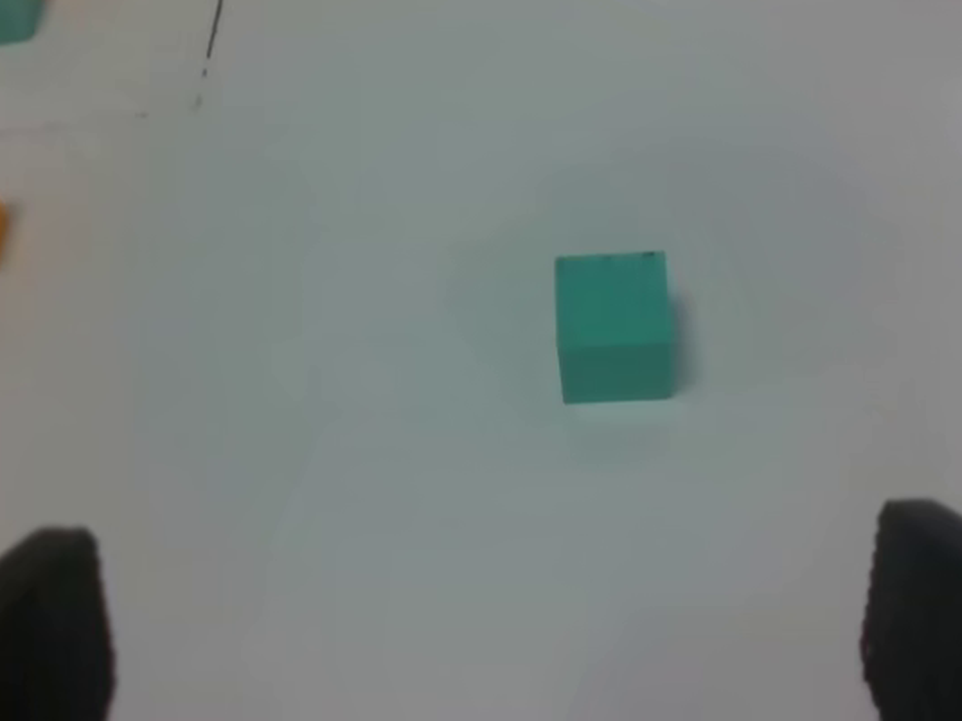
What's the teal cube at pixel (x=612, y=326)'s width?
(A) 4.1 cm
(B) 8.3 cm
(A)

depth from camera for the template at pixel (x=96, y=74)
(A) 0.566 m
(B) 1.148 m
(A)

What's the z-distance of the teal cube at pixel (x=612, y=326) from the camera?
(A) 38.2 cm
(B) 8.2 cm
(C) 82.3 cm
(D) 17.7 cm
(A)

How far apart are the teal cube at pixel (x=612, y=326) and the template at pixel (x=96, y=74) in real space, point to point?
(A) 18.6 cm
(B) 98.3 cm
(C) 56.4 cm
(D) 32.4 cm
(D)

